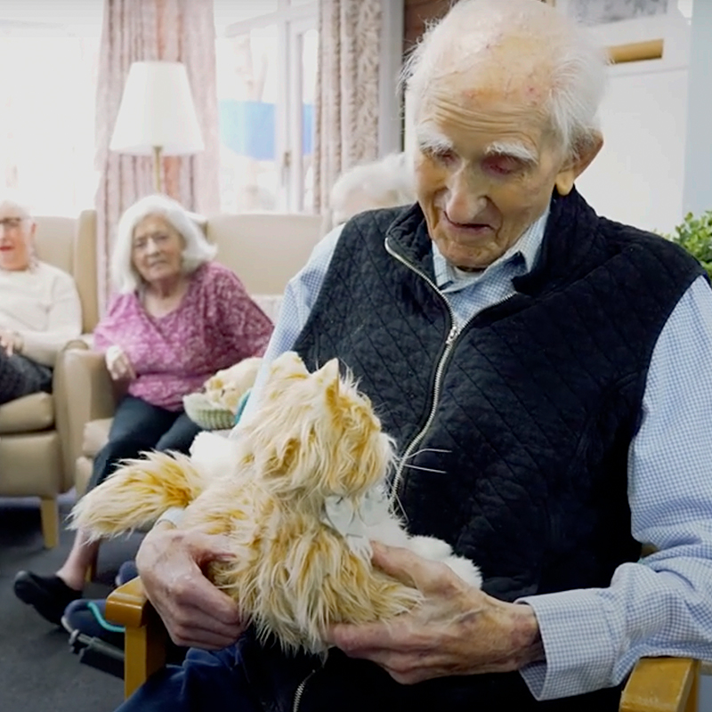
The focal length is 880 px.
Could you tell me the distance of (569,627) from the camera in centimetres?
91

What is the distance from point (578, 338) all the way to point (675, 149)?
4.77 feet

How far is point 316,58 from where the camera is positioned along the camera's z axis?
439cm

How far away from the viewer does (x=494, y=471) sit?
1030mm

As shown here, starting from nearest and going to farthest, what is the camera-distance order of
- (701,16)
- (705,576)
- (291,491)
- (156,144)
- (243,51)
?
1. (291,491)
2. (705,576)
3. (701,16)
4. (156,144)
5. (243,51)

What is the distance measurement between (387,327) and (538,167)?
10.9 inches

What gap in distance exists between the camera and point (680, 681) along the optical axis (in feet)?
2.86

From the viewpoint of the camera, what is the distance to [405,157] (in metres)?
2.51

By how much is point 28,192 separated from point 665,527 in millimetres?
4868

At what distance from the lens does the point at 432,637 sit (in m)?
0.86

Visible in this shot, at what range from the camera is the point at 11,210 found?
3367mm

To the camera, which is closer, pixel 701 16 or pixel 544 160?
pixel 544 160

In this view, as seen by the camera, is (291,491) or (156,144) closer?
(291,491)

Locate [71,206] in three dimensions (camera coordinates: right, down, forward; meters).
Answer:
(-1.68, -0.89, 5.20)

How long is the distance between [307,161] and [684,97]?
2750 mm

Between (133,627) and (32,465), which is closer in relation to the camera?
(133,627)

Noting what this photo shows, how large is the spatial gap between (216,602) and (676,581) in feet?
1.60

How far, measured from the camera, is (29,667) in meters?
2.24

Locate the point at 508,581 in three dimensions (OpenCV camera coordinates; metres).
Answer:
(0.17, 0.26, 1.00)

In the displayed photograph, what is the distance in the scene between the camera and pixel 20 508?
338cm

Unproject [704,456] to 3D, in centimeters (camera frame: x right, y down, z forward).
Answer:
(39, 11, 99)

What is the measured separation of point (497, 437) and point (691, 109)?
1.39m

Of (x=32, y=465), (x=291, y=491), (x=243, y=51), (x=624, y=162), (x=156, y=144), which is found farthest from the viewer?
(x=243, y=51)
